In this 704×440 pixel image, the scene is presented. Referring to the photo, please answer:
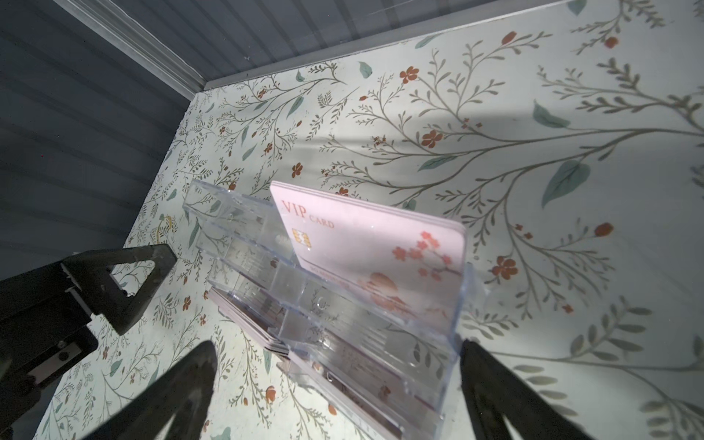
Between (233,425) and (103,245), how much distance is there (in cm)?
47.7

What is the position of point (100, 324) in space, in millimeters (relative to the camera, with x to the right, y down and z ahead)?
(-412, 178, 426)

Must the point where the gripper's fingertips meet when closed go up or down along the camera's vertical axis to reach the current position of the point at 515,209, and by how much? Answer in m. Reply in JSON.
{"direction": "up", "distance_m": 0.053}

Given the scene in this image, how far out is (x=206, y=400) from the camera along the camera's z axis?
0.086 m

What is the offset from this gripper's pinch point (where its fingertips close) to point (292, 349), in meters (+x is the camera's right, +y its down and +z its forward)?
(-0.027, 0.026, 0.054)

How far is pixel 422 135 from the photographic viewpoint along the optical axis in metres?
0.210

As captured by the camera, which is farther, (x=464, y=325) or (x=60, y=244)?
(x=60, y=244)

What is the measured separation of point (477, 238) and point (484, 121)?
0.085 metres

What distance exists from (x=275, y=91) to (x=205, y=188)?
167 mm

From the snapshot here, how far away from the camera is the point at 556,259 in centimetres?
14.0

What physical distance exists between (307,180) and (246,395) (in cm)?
19.8

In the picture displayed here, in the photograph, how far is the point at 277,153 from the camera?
0.311 metres

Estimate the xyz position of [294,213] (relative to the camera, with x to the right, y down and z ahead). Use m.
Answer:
(-0.021, 0.000, 0.114)

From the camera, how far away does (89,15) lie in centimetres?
42.6

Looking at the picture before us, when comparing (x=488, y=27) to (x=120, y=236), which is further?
(x=120, y=236)

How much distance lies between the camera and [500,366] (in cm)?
7.9

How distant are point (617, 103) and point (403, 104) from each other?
140 millimetres

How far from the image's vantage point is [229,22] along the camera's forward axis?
0.387m

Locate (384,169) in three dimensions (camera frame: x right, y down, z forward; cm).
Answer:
(4.1, -3.8, 22.0)

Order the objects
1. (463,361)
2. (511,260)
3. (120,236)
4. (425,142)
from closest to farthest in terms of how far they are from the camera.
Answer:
(463,361), (511,260), (425,142), (120,236)

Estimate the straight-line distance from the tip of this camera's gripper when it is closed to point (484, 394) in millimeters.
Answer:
51

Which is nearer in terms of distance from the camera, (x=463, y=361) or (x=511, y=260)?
(x=463, y=361)

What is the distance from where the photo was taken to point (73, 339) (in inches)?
6.97

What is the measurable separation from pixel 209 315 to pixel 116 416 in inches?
9.78

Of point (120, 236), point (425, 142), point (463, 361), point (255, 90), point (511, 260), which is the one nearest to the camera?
point (463, 361)

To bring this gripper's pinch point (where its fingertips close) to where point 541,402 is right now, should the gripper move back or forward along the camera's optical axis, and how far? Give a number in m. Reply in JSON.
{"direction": "back", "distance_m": 0.029}

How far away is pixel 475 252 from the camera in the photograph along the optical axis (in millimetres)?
162
